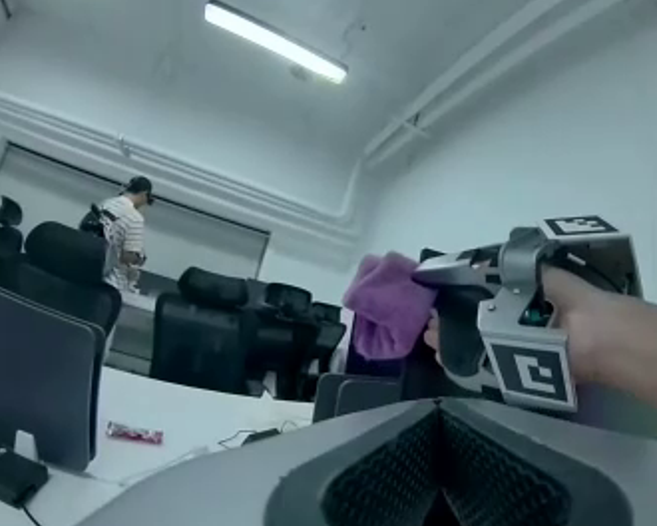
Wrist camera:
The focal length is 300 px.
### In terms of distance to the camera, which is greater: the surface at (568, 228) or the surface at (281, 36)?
Looks like the surface at (281, 36).

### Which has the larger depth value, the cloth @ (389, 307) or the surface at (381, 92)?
The surface at (381, 92) lies farther out.

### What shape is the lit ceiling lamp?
A long, thin bar

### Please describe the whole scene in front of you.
The view is tilted and shows a white-walled office with black chairs, white desks and dark screens under a bright ceiling light. On the right, a hand holds a gripper device with black-and-white square markers, next to a purple cloth. In the background on the left, someone in a striped top and a dark cap stands near the wall.

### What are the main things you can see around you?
Office chairs, desks, monitors, people, a cloth, a gripper device

